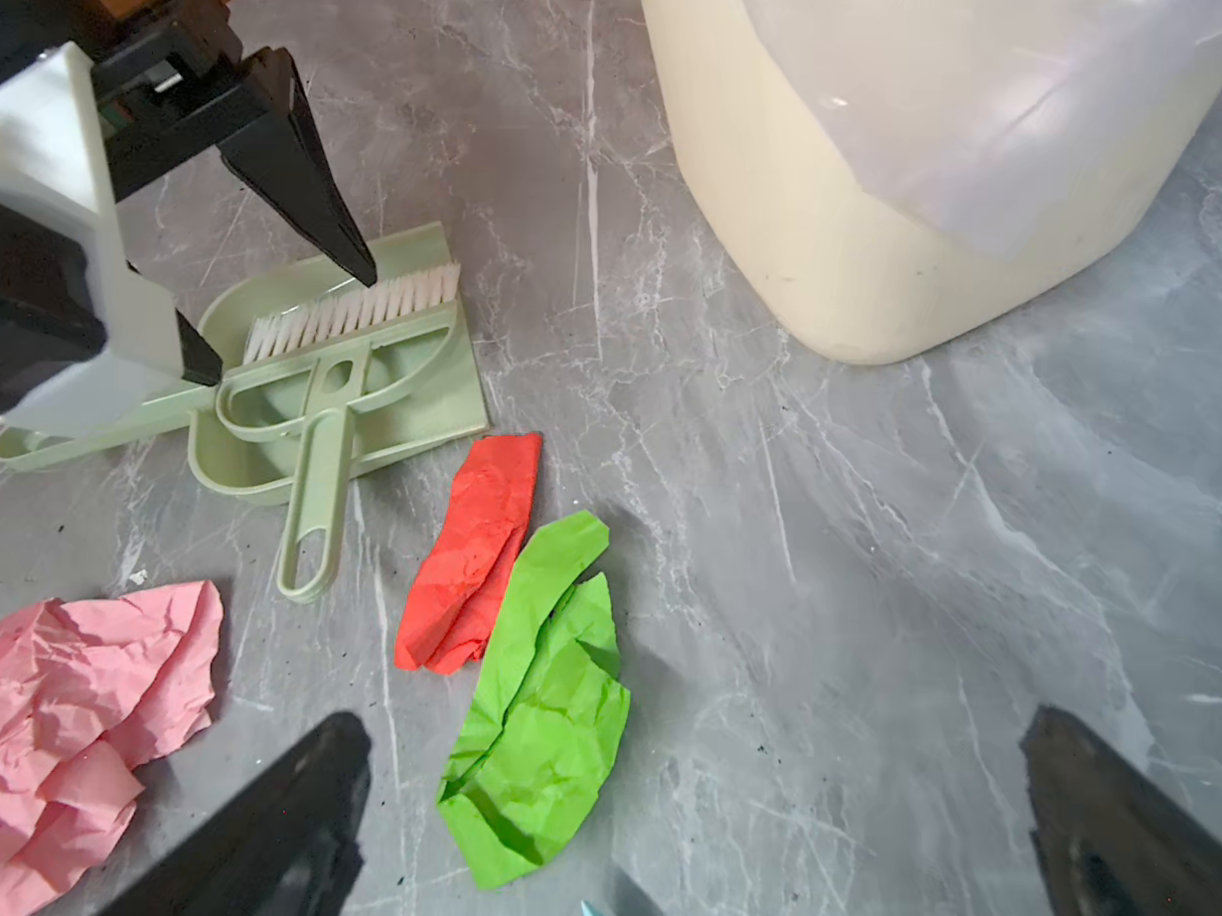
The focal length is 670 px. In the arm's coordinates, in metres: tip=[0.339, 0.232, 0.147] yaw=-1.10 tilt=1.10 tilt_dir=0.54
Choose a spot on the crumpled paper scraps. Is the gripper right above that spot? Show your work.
Crumpled paper scraps: at (24, 746)
Going straight down, the gripper lands at: (745, 816)
Gap right in the image ≈ -0.231 m
Gap up in the image ≈ 0.020 m
Image right, in the arm's axes = (cos(yaw), sin(yaw)) = (cos(-1.10), sin(-1.10)) = (0.454, -0.891)
Image up, in the arm's axes = (-sin(yaw), cos(yaw)) = (0.891, 0.454)
Move = gap right · image right + gap up · image up = -0.231 · (0.454, -0.891) + 0.020 · (0.891, 0.454) = (-0.087, 0.215) m
Target = tip + move = (0.339, 0.232) + (-0.087, 0.215) = (0.252, 0.447) m
Length of the move = √((-0.087)² + 0.215²) = 0.232 m
Lined up (within 0.02 m)? 0.232 ≥ 0.02, so no
